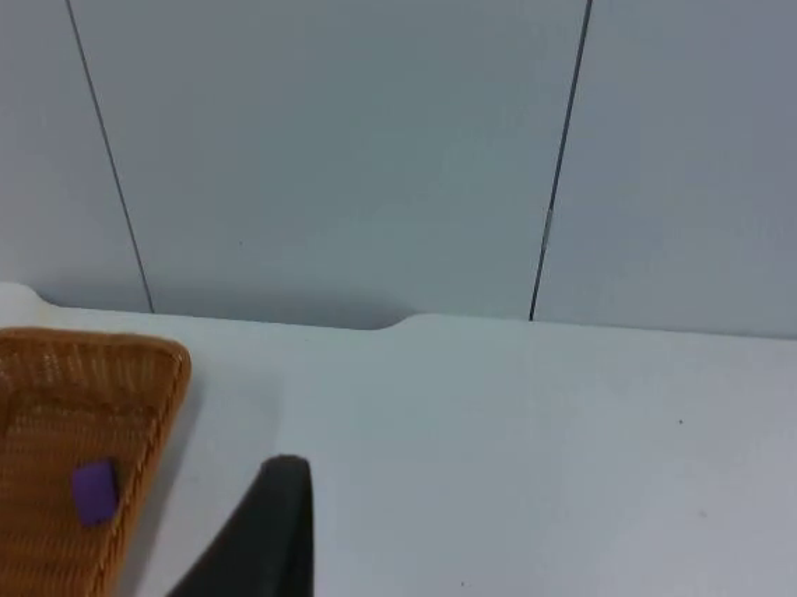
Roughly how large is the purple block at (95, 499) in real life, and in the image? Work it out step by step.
True span ≈ 4.9 cm
Edge pixels: (90, 463), (99, 522)
Span in pixels = sqrt((99 - 90)^2 + (522 - 463)^2) = 60 px
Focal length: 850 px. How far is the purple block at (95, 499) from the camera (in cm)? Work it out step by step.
Distance from the camera = focal length * true span / span in pixels = 850 * 4.9 / 60 = 69.4 cm
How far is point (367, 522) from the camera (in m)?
0.69
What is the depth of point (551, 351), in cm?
82.0
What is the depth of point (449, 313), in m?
0.86
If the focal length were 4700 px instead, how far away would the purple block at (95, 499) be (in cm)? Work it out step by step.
Distance from the camera = focal length * true span / span in pixels = 4700 * 4.9 / 60 = 383.8 cm
